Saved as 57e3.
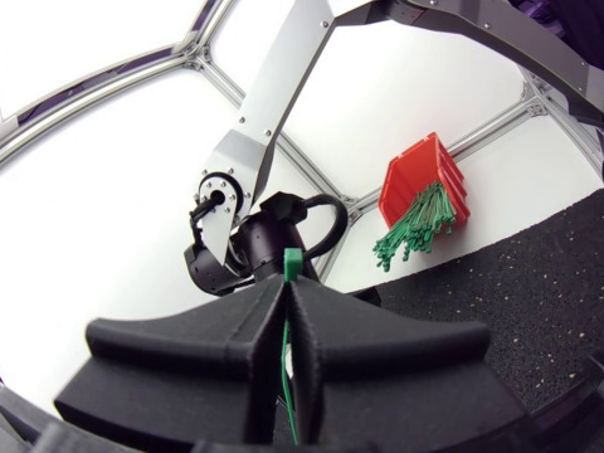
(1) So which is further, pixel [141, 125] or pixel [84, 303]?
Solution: pixel [141, 125]
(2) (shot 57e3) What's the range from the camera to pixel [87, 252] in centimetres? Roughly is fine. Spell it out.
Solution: forty-five centimetres
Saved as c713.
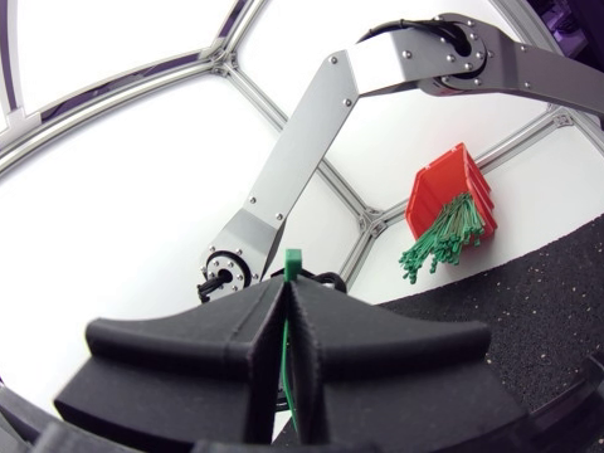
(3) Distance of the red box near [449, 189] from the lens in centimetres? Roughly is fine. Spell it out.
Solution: sixty-one centimetres
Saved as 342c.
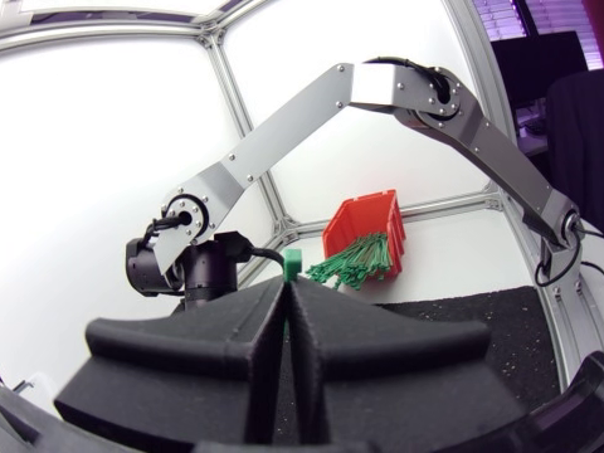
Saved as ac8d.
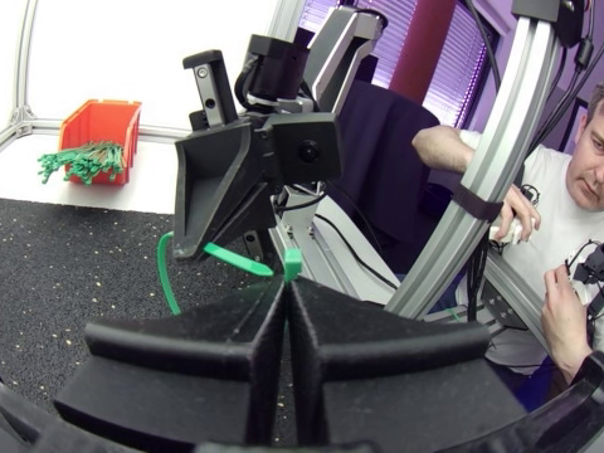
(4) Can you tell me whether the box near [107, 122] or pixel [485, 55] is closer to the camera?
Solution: the box near [107, 122]
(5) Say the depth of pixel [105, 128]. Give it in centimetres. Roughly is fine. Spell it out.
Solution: fifty-three centimetres
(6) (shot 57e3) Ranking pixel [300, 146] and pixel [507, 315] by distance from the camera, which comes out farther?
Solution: pixel [300, 146]
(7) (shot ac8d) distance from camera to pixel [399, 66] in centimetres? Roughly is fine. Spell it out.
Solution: two hundred centimetres
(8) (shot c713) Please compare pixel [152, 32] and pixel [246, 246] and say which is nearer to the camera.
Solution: pixel [246, 246]
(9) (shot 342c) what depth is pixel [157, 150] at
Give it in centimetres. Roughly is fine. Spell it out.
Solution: sixty-one centimetres
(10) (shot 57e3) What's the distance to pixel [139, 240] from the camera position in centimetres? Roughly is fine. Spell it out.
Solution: fifty-three centimetres
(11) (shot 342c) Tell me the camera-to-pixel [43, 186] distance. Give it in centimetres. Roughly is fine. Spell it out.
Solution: thirty-seven centimetres
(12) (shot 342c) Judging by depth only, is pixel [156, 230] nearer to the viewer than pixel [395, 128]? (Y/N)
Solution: Y
